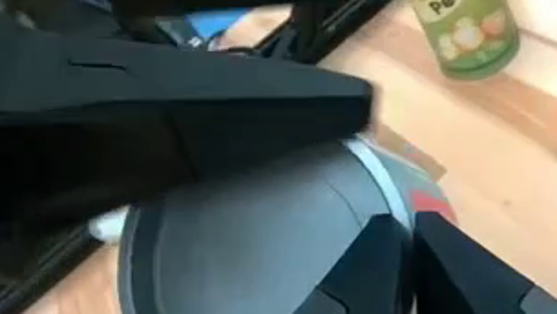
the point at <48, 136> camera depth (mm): 109
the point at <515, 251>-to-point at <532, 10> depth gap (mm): 126
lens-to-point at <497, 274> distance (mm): 76
